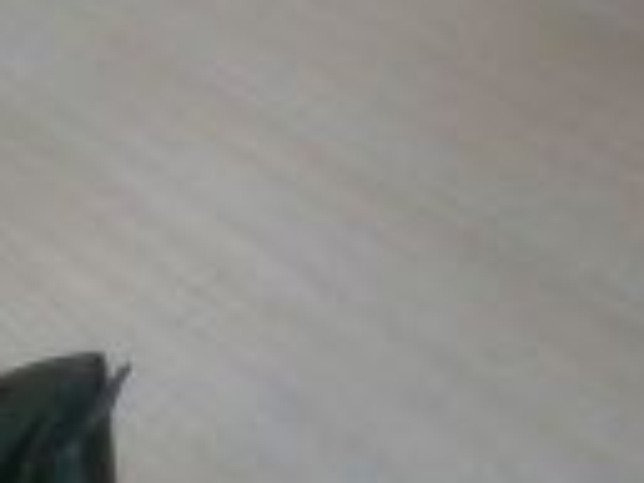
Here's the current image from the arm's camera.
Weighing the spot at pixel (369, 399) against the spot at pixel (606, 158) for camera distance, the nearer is the spot at pixel (369, 399).
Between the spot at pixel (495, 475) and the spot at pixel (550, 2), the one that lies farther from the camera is the spot at pixel (550, 2).
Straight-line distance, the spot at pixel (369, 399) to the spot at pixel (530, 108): 64 millimetres.
